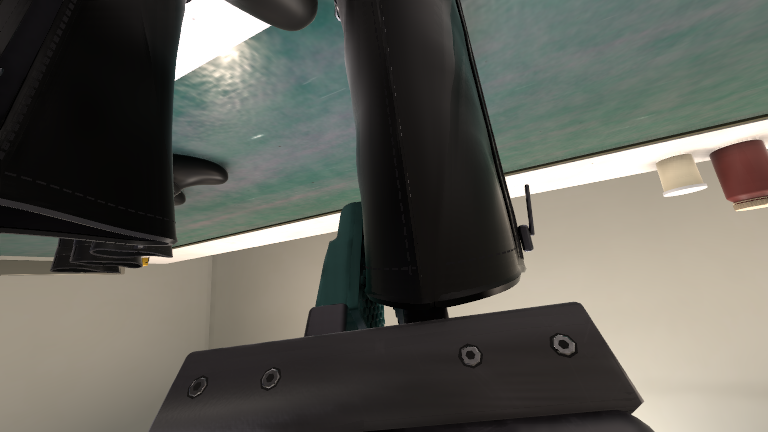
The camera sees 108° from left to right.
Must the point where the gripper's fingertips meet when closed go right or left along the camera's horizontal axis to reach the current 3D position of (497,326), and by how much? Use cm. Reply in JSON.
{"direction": "right", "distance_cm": 2.4}

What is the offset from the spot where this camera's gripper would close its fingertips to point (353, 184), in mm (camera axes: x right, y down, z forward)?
(-87, -96, 675)

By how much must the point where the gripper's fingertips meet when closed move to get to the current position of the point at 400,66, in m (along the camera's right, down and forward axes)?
(0.004, -0.050, -0.049)

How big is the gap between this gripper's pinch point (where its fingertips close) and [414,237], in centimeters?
6.3

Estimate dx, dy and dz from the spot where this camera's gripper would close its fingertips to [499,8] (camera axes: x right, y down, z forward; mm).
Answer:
(128, -237, 183)

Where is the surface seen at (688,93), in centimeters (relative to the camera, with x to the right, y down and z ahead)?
(55.7, -22.4, 51.7)

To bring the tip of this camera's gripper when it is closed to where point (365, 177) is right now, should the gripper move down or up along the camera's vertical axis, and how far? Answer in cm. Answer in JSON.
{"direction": "up", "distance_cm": 1.8}

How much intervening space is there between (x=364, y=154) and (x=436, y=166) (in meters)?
0.03

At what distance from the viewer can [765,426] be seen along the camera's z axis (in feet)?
4.48

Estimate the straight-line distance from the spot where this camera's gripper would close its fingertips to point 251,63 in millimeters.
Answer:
341

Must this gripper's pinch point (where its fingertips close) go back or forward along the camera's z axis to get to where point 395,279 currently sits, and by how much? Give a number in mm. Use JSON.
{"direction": "back", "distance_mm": 62}

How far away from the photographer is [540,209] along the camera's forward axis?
192.6 cm

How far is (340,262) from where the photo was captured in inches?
3.67

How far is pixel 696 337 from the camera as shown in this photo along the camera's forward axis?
59.64 inches

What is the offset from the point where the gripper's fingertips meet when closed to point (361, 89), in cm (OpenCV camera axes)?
(-0.8, -4.8, -3.9)

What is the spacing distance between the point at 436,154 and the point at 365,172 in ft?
0.08

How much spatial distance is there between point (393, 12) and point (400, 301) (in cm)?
8.5

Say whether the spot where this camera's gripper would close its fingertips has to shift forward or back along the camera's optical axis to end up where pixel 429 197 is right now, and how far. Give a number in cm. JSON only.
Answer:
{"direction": "back", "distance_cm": 6.0}

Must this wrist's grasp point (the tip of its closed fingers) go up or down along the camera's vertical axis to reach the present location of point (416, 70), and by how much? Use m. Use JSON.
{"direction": "up", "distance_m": 0.049}

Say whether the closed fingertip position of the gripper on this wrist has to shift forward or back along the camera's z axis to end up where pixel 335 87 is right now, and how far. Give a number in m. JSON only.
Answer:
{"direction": "forward", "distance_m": 0.280}
